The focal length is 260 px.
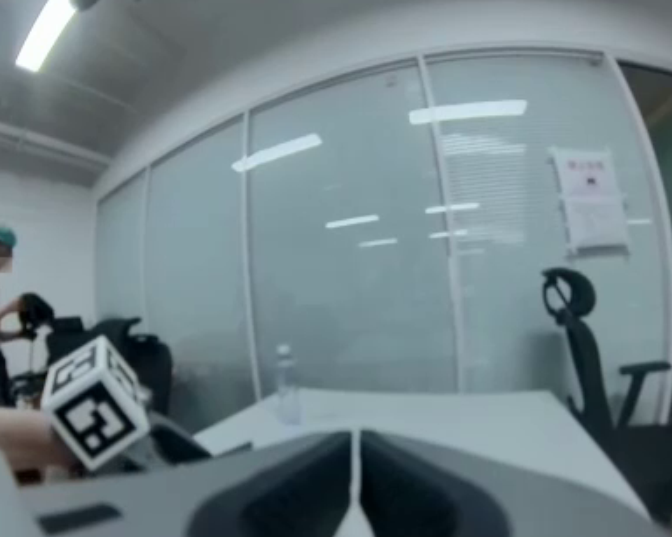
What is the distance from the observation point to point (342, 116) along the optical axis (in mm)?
1367

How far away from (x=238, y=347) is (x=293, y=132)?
4.257 ft

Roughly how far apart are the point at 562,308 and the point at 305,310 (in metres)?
1.111

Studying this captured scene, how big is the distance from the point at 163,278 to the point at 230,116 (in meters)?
1.246

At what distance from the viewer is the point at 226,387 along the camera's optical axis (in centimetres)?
149.1

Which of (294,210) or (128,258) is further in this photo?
(128,258)

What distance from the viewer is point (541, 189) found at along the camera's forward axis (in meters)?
0.968

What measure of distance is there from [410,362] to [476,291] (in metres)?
0.437

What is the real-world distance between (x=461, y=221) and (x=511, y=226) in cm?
22.5

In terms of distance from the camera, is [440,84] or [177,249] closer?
[440,84]

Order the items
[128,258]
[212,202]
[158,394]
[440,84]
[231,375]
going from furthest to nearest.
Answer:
[128,258] → [212,202] → [231,375] → [440,84] → [158,394]

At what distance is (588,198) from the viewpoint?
874 mm

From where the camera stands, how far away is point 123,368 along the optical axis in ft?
0.658

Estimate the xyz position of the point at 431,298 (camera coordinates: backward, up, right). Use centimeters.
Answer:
(-110.4, -12.6, 42.0)

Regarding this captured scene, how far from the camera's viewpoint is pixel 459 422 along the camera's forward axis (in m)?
0.578

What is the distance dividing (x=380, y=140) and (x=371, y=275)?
0.682 metres

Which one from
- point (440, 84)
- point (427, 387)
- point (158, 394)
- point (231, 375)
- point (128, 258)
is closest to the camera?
point (158, 394)

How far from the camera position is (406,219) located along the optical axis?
1.182 metres

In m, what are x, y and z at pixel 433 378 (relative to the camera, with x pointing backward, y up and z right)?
(-1.059, -0.489, 0.435)

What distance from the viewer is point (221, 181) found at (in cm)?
164.8

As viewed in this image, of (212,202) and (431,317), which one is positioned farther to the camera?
(212,202)

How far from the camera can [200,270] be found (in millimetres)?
1643

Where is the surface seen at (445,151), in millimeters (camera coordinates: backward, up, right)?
(-1145, 562, 502)
